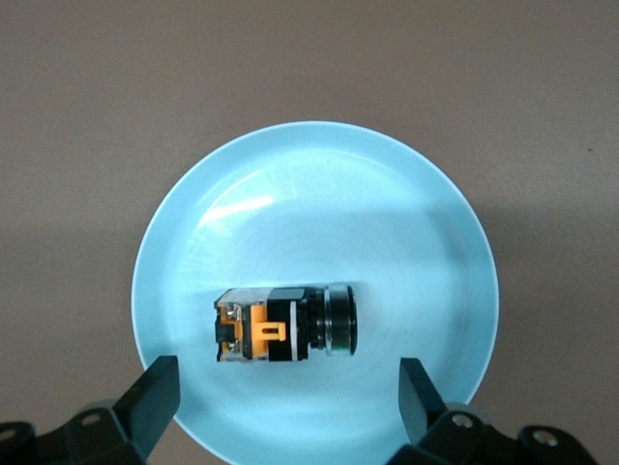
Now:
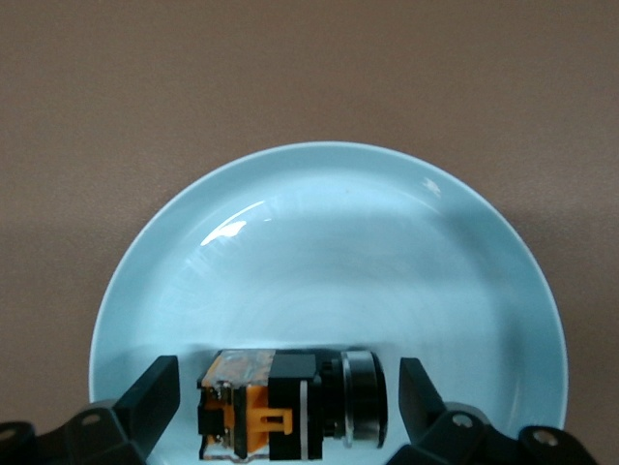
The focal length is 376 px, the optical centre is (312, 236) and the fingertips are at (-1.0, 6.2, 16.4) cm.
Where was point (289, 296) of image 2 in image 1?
[283, 245]
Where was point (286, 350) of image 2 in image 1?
[282, 287]
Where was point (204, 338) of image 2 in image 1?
[217, 280]
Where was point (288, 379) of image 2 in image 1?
[281, 300]
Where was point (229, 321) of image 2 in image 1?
[237, 266]
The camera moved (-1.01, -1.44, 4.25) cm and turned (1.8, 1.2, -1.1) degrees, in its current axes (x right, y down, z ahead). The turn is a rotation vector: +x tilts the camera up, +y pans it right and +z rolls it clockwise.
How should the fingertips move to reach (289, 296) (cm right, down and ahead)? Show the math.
In image 1: (283, 245)
Lens distortion: small
Corrected for the turn = (283, 245) rotated by (-1.8, -1.2, 1.1) degrees = (275, 256)
Shift in y = 256 - 296 = -40 px
Pixels from centre = 256 - 236 = 20 px
Depth = (focal length · move down - pixels from centre · move ahead) / shift = (376 · (-1.44) - 20 · 4.25) / (-40) = (-541.44 - 85) / (-40) = -626.44 / (-40) = 15.7 cm
Right of the camera = (x - centre x) · depth / focal length = (289 - 312) · 15.7 / 376 = -1.0 cm
Down from the camera = (y - centre y) · depth / focal length = (296 - 236) · 15.7 / 376 = 2.5 cm
From the fingertips = (right, down, depth) - fingertips = (-1.0, 2.5, 15.7) - (-1.0, 6.2, 16.4) = (0.0, -3.7, -0.7) cm
Between the fingers? no
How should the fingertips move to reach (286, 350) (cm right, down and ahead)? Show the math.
In image 1: (282, 287)
Lens distortion: small
Corrected for the turn = (282, 287) rotated by (-1.8, -1.2, 1.1) degrees = (273, 299)
Shift in y = 299 - 350 = -51 px
Pixels from centre = 299 - 236 = 63 px
Depth = (focal length · move down - pixels from centre · move ahead) / shift = (376 · (-1.44) - 63 · 4.25) / (-51) = (-541.44 - 267.75) / (-51) = -809.19 / (-51) = 15.9 cm
Right of the camera = (x - centre x) · depth / focal length = (286 - 312) · 15.9 / 376 = -1.1 cm
Down from the camera = (y - centre y) · depth / focal length = (350 - 236) · 15.9 / 376 = 4.8 cm
From the fingertips = (right, down, depth) - fingertips = (-1.1, 4.8, 15.9) - (-1.0, 6.2, 16.4) = (-0.1, -1.4, -0.5) cm
Between the fingers? maybe
